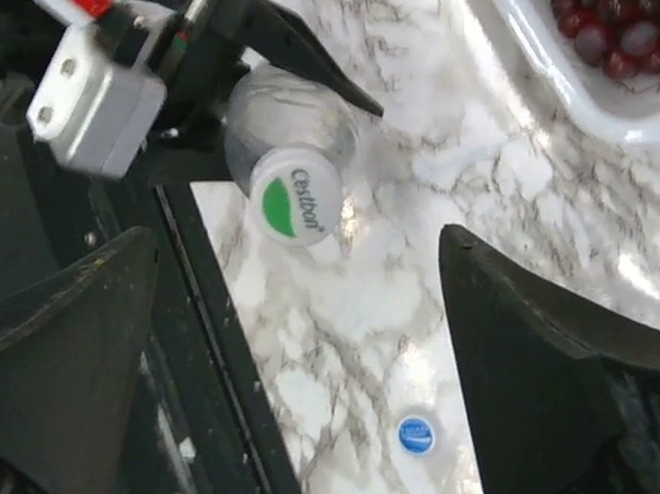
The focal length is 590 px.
If this photo were rotated 180 degrees, which would then sit nearer the top edge, the blue cap at (x=415, y=434) or the white-green cap at (x=294, y=182)? Answer: The blue cap.
Drawing a vertical divider line midway between the blue cap at (x=415, y=434) and the white-green cap at (x=294, y=182), which side of it is the white-green cap at (x=294, y=182) on, left or right? Answer: Left.
Sweeping the white-green cap at (x=294, y=182) closer to the blue cap at (x=415, y=434): fingers go on which side of the white-green cap at (x=294, y=182), left or right, in the camera view? Answer: Left.
Suppose the picture is drawn on a screen starting at its top row. Which shows up first, the blue cap at (x=415, y=434) or the white-green cap at (x=294, y=182)? Answer: The white-green cap.
